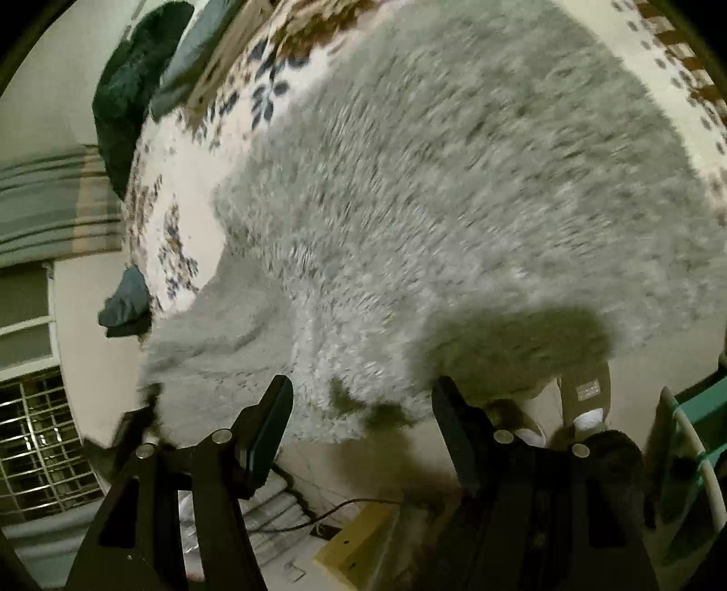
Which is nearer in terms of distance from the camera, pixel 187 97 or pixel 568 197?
pixel 568 197

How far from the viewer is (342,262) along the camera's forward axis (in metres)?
0.17

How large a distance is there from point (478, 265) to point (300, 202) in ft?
0.40

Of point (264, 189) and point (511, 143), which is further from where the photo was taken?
point (264, 189)

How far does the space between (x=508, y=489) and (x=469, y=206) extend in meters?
0.12

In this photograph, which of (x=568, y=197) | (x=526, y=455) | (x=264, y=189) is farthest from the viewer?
(x=264, y=189)

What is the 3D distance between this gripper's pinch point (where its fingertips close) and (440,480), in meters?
0.88

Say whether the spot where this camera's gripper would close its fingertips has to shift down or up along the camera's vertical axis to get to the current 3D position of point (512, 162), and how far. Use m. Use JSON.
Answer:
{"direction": "up", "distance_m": 0.106}

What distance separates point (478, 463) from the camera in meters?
0.07

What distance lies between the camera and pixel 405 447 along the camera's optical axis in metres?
0.85

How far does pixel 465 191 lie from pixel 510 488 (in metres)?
0.12

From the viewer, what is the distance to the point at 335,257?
176 mm

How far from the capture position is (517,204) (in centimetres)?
11.2

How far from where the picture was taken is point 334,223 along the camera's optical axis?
17.0 centimetres

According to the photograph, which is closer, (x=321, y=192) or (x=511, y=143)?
(x=511, y=143)

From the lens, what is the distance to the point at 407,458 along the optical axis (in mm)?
852

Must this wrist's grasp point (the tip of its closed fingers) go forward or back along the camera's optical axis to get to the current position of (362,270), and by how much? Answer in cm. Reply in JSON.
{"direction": "forward", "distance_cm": 3.8}

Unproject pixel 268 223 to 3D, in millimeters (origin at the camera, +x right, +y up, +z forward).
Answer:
(-72, 66, 202)

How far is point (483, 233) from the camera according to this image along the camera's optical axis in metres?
0.12

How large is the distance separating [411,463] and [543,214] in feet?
3.06

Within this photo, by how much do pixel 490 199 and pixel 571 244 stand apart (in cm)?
4.5

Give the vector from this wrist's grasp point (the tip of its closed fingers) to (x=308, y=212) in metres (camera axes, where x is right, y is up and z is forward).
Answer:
(-0.037, 0.101, 0.050)

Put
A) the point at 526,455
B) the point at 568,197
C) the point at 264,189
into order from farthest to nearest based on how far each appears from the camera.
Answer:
1. the point at 264,189
2. the point at 568,197
3. the point at 526,455

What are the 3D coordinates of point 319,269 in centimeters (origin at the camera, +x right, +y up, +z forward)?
(-2.9, 2.7, 18.6)

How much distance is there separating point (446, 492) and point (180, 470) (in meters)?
0.97

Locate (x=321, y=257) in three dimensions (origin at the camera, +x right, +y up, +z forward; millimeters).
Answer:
(-27, 34, 182)

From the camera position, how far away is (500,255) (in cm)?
12.4
